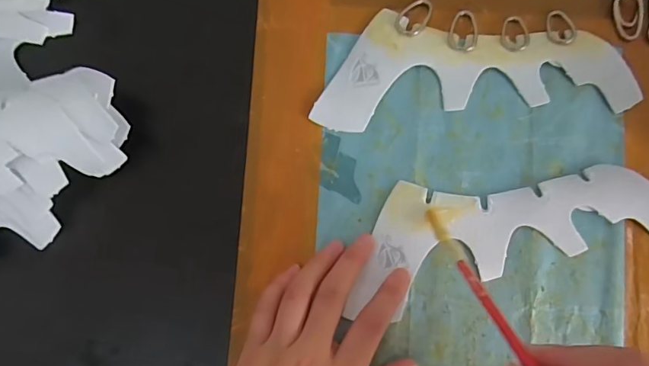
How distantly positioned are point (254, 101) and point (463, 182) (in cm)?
15.5

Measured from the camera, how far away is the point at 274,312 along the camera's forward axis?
27.2 cm

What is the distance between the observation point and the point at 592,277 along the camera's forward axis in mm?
284

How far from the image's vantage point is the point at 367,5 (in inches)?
12.92

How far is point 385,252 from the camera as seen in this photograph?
29.3 cm

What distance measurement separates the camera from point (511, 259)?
0.289 m

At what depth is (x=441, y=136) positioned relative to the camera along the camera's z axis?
30.5 cm

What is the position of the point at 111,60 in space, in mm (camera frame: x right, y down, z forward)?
(-152, -87, 335)

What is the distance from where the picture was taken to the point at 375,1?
32.8 cm

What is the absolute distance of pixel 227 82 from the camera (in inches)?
13.70

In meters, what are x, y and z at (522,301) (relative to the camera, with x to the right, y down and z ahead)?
(0.130, 0.078, 0.284)

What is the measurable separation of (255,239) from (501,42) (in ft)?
0.715

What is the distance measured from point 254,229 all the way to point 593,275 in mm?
226

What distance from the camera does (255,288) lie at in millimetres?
298

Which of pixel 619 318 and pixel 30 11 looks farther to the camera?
pixel 30 11

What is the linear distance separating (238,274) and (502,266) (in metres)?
0.175

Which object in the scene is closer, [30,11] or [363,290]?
[363,290]

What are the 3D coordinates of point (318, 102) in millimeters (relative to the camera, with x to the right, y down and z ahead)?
(-4, -55, 313)

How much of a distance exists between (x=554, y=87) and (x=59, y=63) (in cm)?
34.7

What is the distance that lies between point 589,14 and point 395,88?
0.150 m
